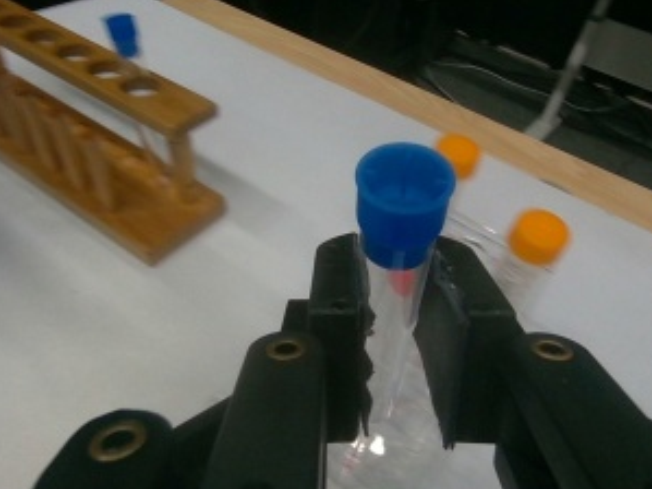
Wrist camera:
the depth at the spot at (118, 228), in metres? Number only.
0.299
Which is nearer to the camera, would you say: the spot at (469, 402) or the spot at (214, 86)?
spot at (469, 402)
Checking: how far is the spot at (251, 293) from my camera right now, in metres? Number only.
0.291
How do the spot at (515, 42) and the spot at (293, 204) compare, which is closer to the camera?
spot at (293, 204)
